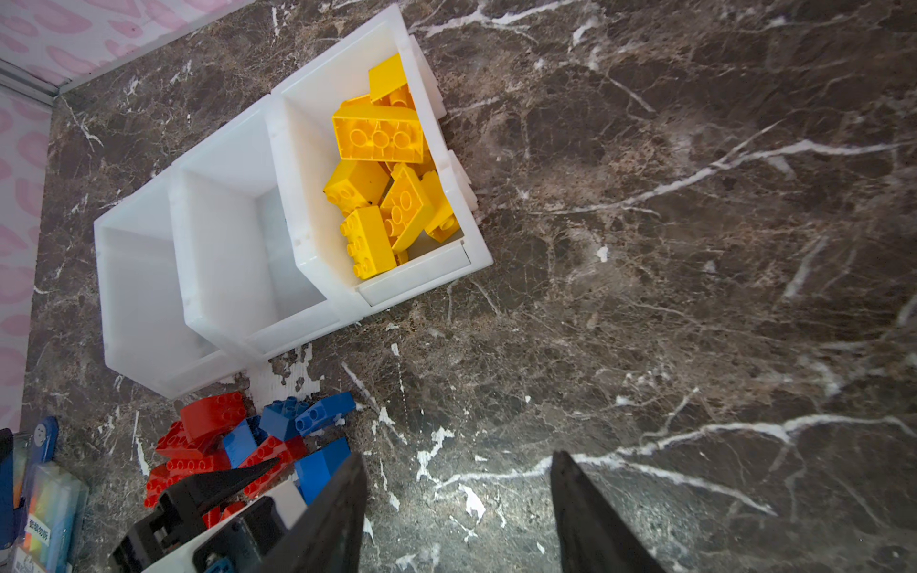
Q: If the photo were rotated 180 degrees, which side would the blue brick at [278, 416] end up on, right or left?
A: right
Q: The blue brick at [278, 416] would fall on which page of a book spread, left or right, if the image is printed as-is?
A: left
Q: Scanning the image from right to left, would you reach the blue lego at [332, 407] after or before the gripper?
A: after
